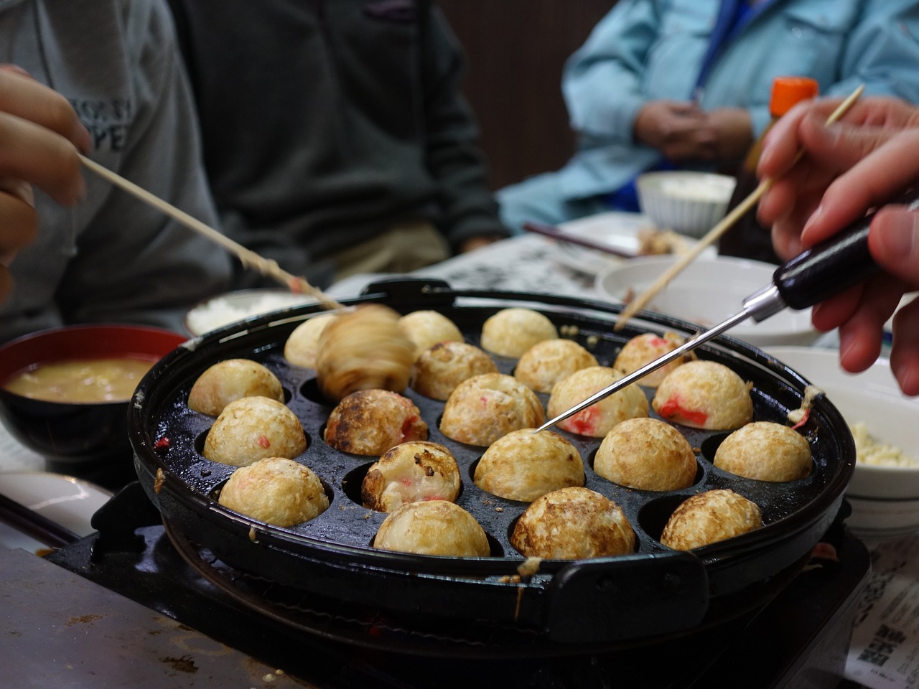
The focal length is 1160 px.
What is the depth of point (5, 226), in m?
0.437
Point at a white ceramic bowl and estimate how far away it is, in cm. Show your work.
Position in the image: (708, 295)
Opposite edges: (598, 275), (819, 334)
Size in the image = √((819 − 598)² + (334 − 275)²) = 229 px
Physical size ≈ 14.1 cm
Distance from the camera = focal length × physical size ÷ size in the image = 1160 × 14.1 ÷ 229 = 71.4 cm
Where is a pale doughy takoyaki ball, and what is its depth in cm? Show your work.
Position in the image: (573, 527)
Opposite edges: (514, 527), (630, 527)
Size in the image = 630 − 514 = 116 px
Physical size ≈ 4.1 cm
Distance from the camera = focal length × physical size ÷ size in the image = 1160 × 4.1 ÷ 116 = 41.0 cm
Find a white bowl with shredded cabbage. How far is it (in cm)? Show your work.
Position in the image: (239, 308)
Opposite edges: (184, 320), (314, 298)
Size in the image = √((314 − 184)² + (320 − 298)²) = 132 px
Physical size ≈ 7.6 cm
Distance from the camera = focal length × physical size ÷ size in the image = 1160 × 7.6 ÷ 132 = 66.8 cm
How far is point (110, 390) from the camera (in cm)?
54.3
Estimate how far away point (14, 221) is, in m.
0.438
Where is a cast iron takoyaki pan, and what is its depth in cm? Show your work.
Position in the image: (494, 577)
Opposite edges: (135, 456), (830, 522)
Size in the image = √((830 − 135)² + (522 − 456)²) = 698 px
Physical size ≈ 23.1 cm
Distance from the camera = focal length × physical size ÷ size in the image = 1160 × 23.1 ÷ 698 = 38.4 cm
